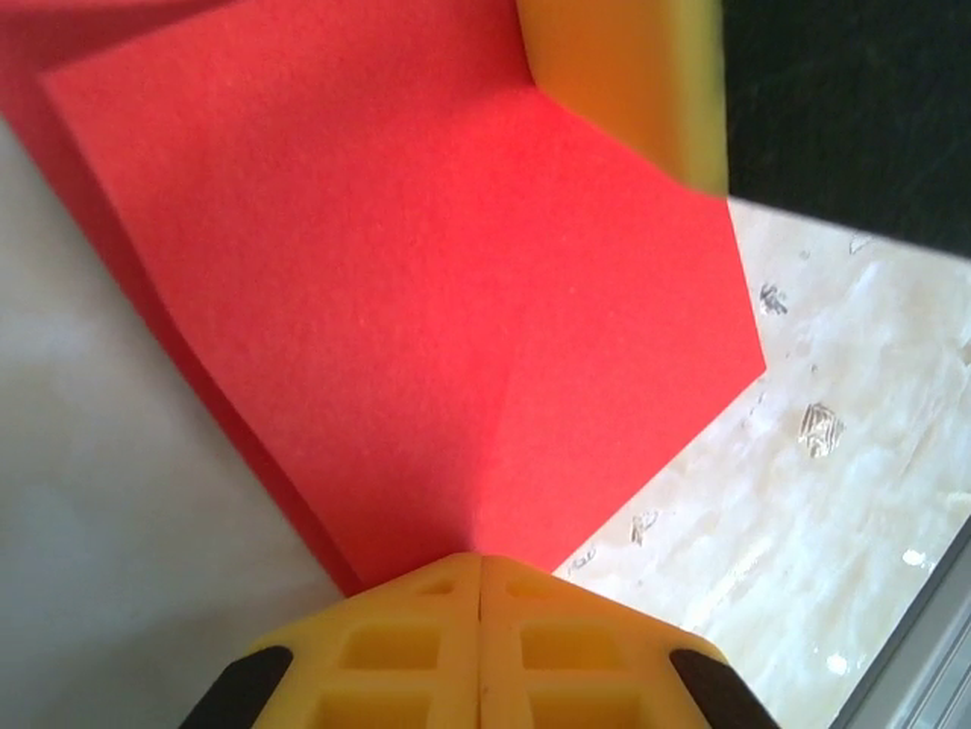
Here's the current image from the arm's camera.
Which way and how far, on each of its three axes, should the hand travel to reach the red paper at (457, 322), in centimetres? Number only. Count right and up and forward as positive.
=> (-0.4, 4.0, 1.2)
